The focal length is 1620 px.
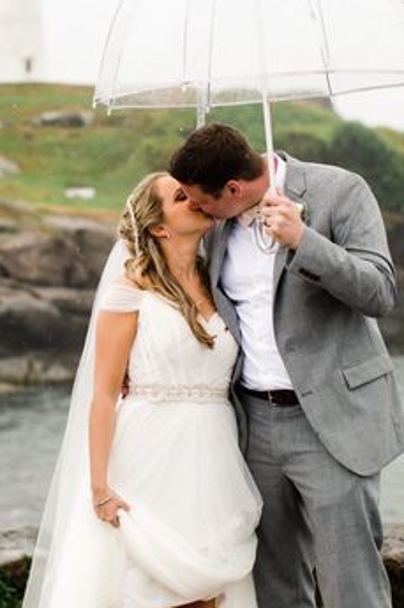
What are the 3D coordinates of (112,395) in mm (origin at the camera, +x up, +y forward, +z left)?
(-241, 4277, 237)

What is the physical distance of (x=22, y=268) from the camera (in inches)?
2918

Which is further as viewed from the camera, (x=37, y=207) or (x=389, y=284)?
(x=37, y=207)

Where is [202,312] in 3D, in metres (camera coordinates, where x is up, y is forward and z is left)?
(-0.02, 4.32, 0.00)

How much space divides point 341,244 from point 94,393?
76cm

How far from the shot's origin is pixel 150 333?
4279 mm

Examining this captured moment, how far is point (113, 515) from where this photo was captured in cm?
431

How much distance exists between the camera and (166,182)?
168 inches

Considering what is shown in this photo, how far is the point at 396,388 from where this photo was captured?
419 cm

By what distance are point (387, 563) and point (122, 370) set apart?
191cm

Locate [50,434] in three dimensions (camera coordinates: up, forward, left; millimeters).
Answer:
(-5389, 67032, 6271)

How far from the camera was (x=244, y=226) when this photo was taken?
14.1 ft

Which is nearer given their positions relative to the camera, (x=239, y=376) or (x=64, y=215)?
(x=239, y=376)

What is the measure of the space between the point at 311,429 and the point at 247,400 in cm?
23

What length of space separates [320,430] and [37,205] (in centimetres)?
7409

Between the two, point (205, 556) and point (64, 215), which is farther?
point (64, 215)

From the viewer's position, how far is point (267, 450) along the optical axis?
4.32m

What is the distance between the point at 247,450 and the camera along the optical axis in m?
4.36

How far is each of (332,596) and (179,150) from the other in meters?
1.21

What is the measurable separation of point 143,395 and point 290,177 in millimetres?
704

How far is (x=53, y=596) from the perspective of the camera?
4.37 m
